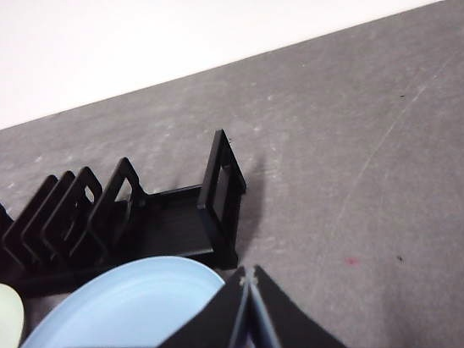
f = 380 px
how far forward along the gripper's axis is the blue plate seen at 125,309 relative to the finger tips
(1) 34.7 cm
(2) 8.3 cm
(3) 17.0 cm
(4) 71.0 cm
3
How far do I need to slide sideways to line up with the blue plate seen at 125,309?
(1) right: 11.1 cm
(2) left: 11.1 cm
2
